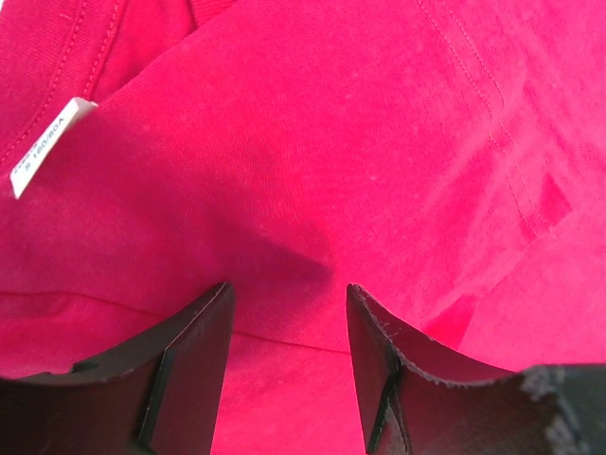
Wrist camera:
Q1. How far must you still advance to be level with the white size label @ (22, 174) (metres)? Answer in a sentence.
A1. In the pointing direction, the distance still to close between the jaws and the white size label @ (22, 174) is 0.005 m.

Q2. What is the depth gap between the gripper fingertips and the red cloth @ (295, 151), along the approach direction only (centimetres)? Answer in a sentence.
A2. Along the gripper's pointing direction, the red cloth @ (295, 151) lies ahead of the fingertips by 3.1 cm.

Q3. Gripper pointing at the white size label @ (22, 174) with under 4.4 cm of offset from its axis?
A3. No

